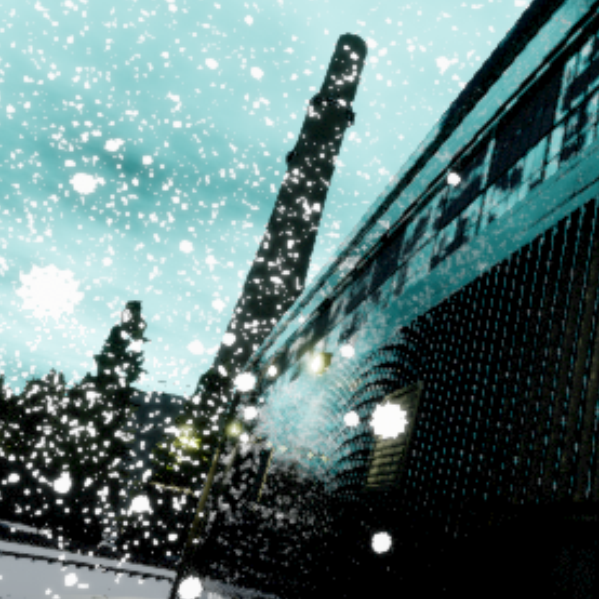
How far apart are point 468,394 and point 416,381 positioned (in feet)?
4.32

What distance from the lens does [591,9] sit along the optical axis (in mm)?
5294

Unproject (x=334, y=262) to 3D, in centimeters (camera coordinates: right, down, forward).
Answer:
(73, -66, 1294)

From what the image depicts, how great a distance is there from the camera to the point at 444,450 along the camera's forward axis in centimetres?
519

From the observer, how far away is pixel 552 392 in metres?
3.88

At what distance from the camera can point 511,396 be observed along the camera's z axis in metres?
4.38

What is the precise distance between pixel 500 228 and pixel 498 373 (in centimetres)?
146

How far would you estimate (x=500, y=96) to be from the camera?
6.82 m

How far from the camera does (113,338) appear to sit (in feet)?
205

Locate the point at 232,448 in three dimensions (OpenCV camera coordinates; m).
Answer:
(-1.71, 4.22, 20.06)

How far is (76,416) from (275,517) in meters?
54.6

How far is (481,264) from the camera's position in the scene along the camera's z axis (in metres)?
5.76

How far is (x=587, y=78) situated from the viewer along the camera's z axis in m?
5.25

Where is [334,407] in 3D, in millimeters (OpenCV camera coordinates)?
(524, 1471, 9403)

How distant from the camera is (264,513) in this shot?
11.8m
